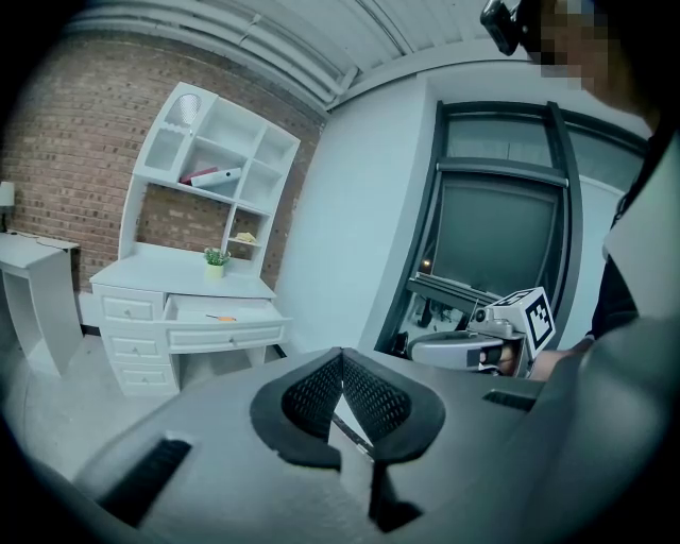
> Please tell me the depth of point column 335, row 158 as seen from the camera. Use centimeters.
124.9 cm
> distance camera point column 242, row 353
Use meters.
1.281 m
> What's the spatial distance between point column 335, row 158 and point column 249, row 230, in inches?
39.4 in
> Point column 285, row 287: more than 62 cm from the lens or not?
yes
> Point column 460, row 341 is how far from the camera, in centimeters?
13.9 cm
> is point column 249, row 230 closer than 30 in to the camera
no
